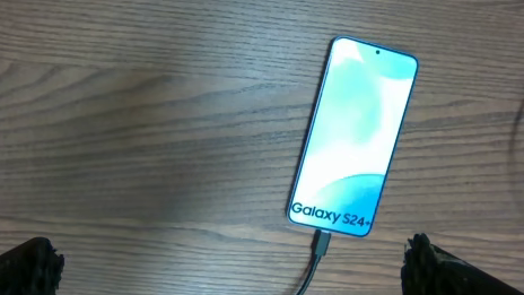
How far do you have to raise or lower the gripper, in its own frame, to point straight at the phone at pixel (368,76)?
down: 20 mm
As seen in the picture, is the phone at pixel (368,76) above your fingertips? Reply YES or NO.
YES
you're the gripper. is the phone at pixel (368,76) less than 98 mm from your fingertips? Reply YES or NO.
NO
